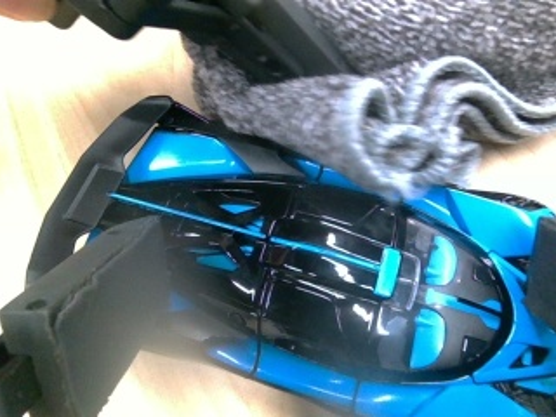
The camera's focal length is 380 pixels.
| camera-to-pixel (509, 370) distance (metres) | 0.083 |
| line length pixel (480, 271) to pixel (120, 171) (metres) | 0.096 |
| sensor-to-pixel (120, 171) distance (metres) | 0.100 |
